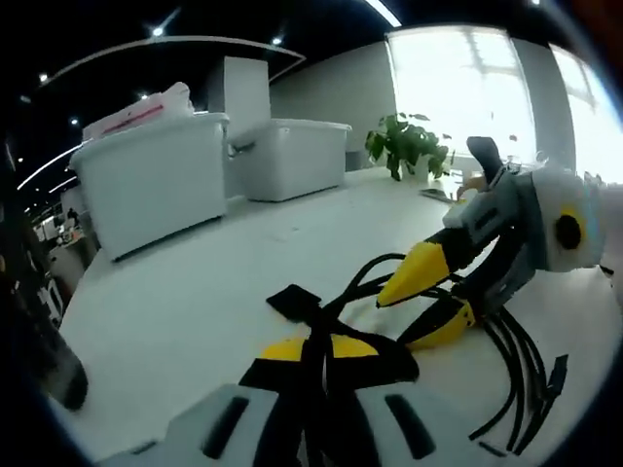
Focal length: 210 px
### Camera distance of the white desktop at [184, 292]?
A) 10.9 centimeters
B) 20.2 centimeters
B

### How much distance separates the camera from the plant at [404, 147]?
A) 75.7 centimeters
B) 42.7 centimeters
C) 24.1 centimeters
A

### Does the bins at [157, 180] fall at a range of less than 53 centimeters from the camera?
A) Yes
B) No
A

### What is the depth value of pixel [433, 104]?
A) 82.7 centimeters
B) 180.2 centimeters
B

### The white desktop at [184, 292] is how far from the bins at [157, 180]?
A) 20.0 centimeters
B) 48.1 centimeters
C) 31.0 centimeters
C

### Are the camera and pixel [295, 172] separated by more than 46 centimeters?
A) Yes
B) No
A

